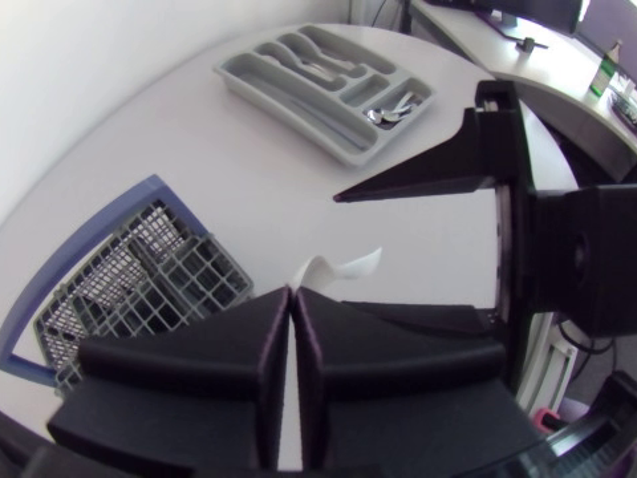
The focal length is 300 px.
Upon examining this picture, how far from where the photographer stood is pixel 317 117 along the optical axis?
50.3cm

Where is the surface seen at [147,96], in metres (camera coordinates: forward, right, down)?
(0.536, -0.376, -0.315)

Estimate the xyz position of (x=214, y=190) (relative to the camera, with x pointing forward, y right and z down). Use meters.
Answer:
(0.427, -0.155, -0.072)

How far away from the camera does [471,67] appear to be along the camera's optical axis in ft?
2.09

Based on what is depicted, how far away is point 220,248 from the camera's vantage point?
0.835 ft

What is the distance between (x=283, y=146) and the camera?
0.47 meters

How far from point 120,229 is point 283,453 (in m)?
0.30

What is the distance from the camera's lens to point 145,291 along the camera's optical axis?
234 mm

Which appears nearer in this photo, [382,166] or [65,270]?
[65,270]

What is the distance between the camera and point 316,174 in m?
0.45

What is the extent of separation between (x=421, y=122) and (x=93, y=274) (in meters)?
0.56

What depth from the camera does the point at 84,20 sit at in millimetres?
324

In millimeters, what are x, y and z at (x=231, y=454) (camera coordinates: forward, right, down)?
(29, -10, 27)

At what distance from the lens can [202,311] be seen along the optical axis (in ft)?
0.77

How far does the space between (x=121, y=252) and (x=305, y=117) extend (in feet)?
1.26

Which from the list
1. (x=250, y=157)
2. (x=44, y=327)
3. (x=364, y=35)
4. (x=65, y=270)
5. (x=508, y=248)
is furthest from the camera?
(x=364, y=35)

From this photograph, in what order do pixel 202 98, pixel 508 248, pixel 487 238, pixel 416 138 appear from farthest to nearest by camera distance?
pixel 202 98 > pixel 416 138 > pixel 487 238 > pixel 508 248

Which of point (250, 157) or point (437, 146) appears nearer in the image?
point (437, 146)

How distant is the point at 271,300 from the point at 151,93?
67.1cm

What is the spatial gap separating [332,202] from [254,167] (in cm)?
13.4

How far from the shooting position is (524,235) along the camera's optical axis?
4.15 inches

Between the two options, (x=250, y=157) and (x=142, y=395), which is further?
(x=250, y=157)

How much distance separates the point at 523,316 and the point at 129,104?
74.0 cm
